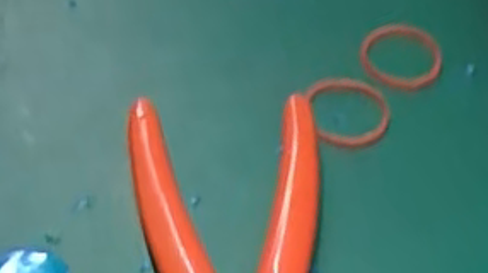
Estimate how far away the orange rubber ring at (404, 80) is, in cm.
34.5
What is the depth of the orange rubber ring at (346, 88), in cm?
32.5
